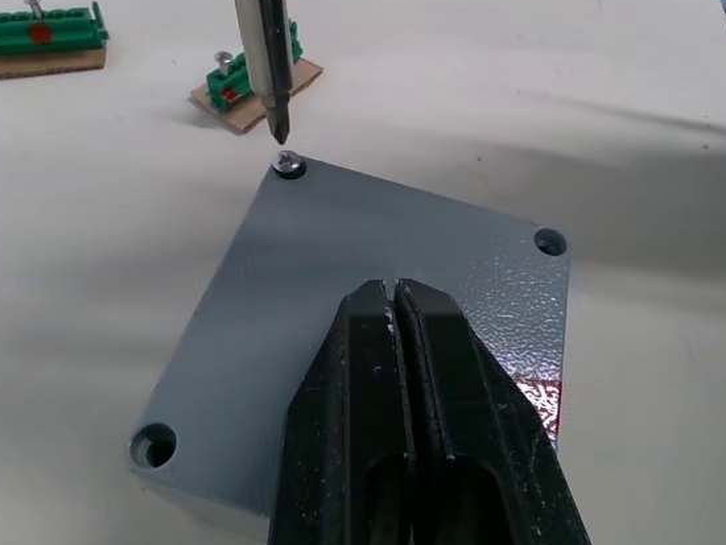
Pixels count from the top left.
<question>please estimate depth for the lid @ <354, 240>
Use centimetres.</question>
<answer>11.3 cm</answer>
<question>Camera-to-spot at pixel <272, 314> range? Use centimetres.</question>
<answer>10.1 cm</answer>
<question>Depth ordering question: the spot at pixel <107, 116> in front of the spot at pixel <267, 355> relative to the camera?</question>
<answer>no</answer>
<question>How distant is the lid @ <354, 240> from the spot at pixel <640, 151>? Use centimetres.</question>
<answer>17.2 cm</answer>
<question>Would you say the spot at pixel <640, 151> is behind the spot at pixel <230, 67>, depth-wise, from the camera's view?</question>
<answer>yes</answer>
